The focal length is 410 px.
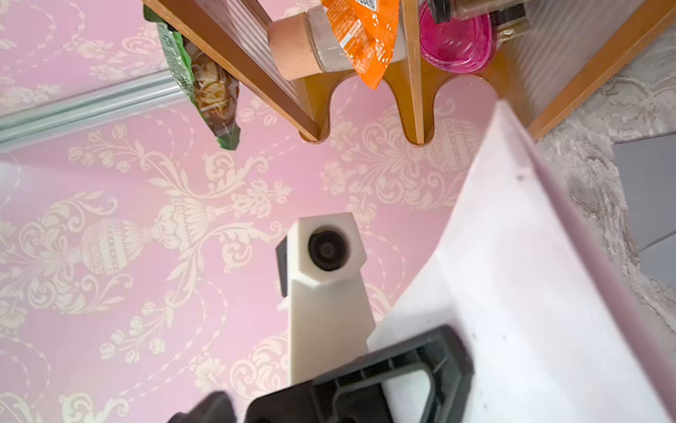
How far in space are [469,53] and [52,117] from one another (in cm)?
67.2

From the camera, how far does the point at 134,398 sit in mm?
731

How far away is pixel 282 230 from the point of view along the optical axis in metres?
0.693

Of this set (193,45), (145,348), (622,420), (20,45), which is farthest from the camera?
(145,348)

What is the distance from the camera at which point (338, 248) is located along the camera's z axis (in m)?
0.219

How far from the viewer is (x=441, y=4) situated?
35.2 cm

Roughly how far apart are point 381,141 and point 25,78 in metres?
0.502

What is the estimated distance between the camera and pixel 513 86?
0.510 meters

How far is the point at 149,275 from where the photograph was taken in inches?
28.97

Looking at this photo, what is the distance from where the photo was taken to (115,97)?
737mm

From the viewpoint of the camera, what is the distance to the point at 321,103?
0.560 meters

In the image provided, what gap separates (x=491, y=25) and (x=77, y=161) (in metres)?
0.684

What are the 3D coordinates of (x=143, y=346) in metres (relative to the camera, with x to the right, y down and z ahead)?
(-0.286, 0.189, 0.732)

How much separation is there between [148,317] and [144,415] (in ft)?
0.440

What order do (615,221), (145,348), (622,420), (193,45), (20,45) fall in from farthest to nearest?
(145,348) > (20,45) > (615,221) > (193,45) > (622,420)

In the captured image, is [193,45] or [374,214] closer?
[193,45]

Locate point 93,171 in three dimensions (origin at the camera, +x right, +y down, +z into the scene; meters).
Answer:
(-0.379, -0.065, 0.764)

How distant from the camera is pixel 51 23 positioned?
0.565 m

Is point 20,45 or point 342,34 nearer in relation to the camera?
point 342,34

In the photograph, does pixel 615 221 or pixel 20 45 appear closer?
pixel 615 221

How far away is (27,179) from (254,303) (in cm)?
41.6

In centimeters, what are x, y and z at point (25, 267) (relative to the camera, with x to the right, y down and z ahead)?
(-47.3, 7.6, 77.8)

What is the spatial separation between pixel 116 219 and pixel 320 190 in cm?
32.7
